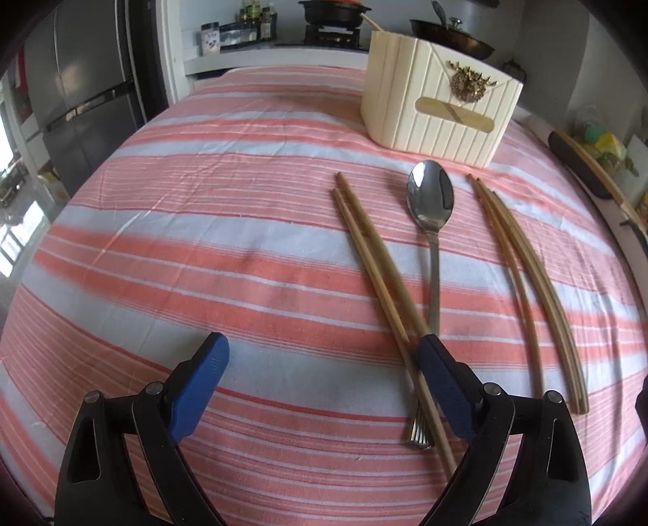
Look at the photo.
Operator: How far off is the shiny steel spoon at pixel x=431, y=202 from whoever took this picture in inches? Write numbers in words.
Robot: Seven inches
Operator: How far away from the viewer does the spot at pixel x=395, y=462 sit in inches? Write numbers in words.
Robot: Three inches
Operator: What is the depth value of the spot at pixel x=284, y=400 in inches? Write numbers in words.
Robot: Four inches
Operator: What's the z-distance of the spot at pixel x=500, y=335 from the camera in inches? Write numbers in words.
Robot: Five inches
